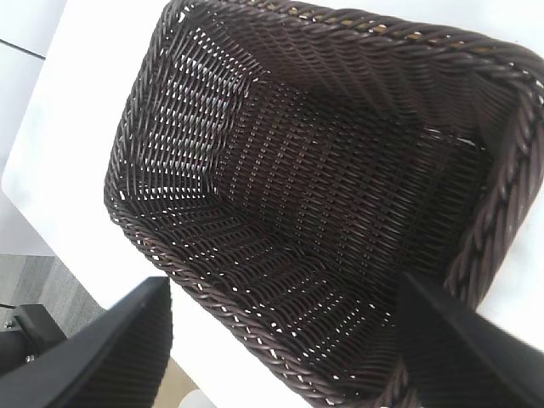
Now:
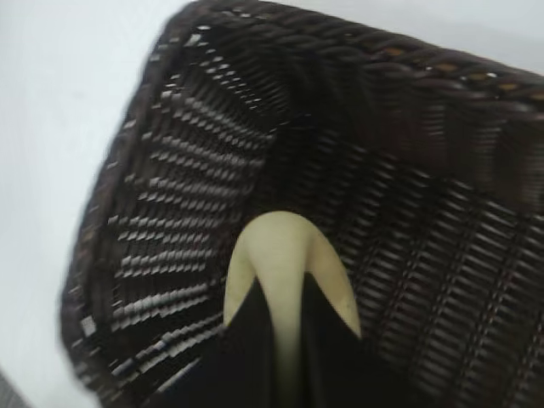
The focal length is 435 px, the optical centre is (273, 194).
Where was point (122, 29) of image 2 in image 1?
hidden
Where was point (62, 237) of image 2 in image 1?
hidden
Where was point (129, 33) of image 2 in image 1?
hidden
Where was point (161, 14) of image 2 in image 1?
hidden
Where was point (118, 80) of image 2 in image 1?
hidden
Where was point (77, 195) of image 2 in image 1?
hidden
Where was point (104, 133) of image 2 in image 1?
hidden
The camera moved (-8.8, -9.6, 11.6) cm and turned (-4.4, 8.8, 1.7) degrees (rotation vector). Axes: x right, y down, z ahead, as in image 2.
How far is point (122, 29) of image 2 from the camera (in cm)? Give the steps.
In image 1: hidden, so can't triangulate
Estimated depth ≈ 36.2 cm
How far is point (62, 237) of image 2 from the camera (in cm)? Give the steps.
In image 1: hidden, so can't triangulate
Estimated depth ≈ 37.2 cm
